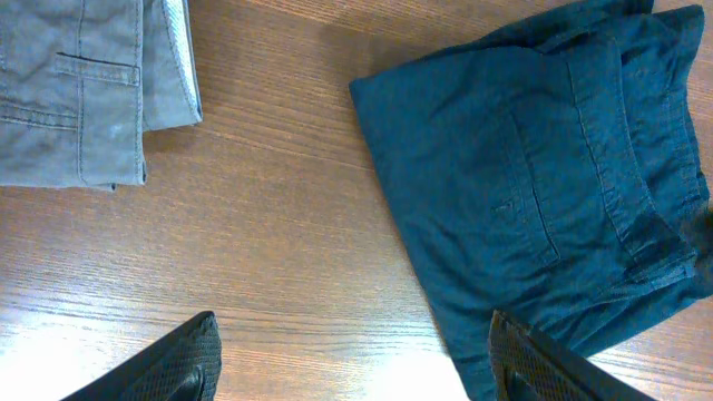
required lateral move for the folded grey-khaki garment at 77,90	Left
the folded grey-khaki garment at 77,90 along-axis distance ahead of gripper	162 mm
